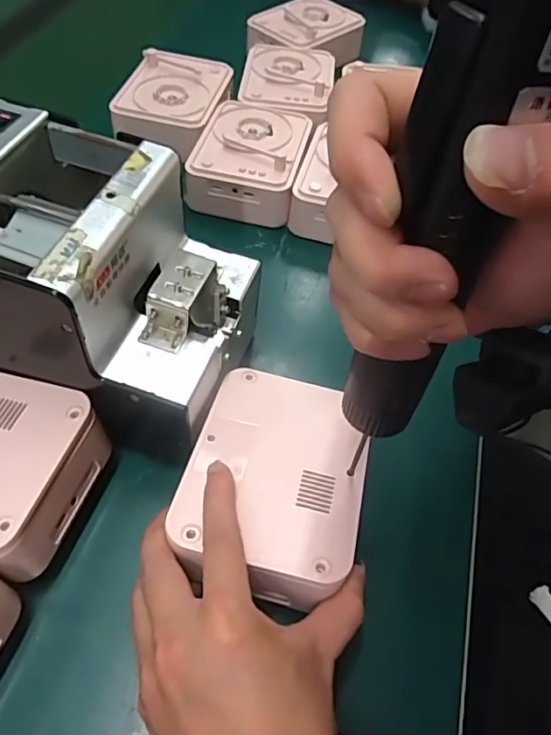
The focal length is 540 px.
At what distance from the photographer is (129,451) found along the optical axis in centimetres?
35.2

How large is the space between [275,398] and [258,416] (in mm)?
18

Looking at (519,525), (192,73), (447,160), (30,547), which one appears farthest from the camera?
(192,73)

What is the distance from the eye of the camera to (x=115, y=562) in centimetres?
32.5

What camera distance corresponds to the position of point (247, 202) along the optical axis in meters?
0.48

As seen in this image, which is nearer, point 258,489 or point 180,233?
point 258,489

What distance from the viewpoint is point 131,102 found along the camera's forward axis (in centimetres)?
52.1

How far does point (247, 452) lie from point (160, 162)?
17.3 centimetres

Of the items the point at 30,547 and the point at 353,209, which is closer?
the point at 353,209

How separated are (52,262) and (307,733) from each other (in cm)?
22.9

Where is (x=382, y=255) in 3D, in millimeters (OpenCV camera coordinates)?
(33, -35, 169)

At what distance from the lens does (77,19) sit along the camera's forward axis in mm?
904

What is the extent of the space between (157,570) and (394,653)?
0.14 metres

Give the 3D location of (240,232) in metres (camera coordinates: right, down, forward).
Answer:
(-0.032, -0.124, 0.497)

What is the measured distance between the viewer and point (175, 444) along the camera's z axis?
1.158 feet

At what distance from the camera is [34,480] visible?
0.28 meters

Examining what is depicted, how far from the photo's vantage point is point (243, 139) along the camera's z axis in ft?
1.64

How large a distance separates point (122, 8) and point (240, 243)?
73.4cm

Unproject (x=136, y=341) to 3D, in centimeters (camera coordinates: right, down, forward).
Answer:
(-8.1, -1.5, 31.5)

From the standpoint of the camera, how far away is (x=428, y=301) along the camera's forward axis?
17.6cm

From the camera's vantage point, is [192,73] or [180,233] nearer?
[180,233]

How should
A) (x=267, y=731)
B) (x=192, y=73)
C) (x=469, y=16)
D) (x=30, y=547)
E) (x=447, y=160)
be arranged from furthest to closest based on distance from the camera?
(x=192, y=73) → (x=30, y=547) → (x=267, y=731) → (x=447, y=160) → (x=469, y=16)

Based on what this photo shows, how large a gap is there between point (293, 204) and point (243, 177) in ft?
0.16
